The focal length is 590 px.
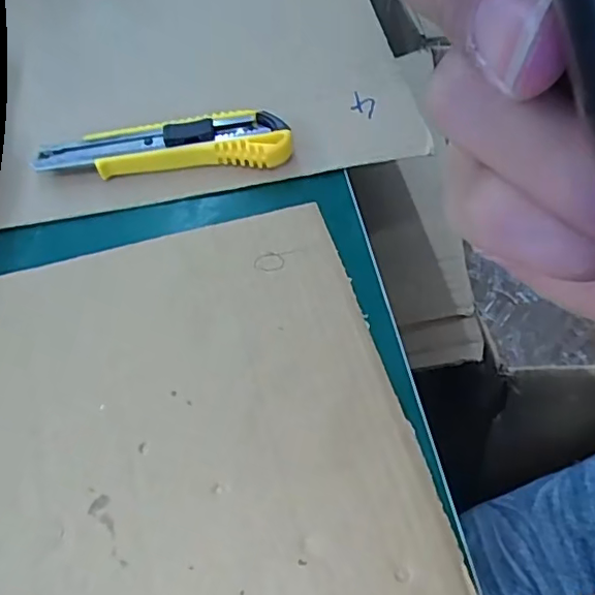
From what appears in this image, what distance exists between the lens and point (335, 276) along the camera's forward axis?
0.313 meters

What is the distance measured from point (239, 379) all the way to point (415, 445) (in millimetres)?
88

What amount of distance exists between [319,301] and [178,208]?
4.01 inches

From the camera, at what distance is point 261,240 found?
323 mm

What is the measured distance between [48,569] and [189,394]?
0.302ft

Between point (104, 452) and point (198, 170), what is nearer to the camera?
point (104, 452)

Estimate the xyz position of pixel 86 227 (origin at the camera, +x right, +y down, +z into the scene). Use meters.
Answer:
(-0.119, -0.039, 0.332)

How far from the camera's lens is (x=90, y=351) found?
11.47 inches

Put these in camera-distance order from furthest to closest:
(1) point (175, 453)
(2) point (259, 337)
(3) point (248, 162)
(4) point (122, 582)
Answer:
(3) point (248, 162) > (2) point (259, 337) > (1) point (175, 453) > (4) point (122, 582)

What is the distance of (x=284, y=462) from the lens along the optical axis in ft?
0.865

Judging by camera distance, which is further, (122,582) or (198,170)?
(198,170)

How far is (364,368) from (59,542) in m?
0.154

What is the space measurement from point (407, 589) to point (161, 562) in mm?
101

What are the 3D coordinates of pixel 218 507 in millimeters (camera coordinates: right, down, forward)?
(-34, 91, 254)

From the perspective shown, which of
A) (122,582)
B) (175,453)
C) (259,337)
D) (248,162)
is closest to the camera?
(122,582)

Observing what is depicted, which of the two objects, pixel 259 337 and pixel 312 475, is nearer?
pixel 312 475

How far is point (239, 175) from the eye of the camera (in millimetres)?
345

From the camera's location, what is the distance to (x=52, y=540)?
0.816ft

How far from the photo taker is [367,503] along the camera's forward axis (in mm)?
253

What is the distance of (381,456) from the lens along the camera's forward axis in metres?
0.263

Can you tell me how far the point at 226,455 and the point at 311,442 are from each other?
0.127ft

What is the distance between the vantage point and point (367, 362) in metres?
0.287

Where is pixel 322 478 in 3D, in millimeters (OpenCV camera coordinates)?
(11, 80, 259)
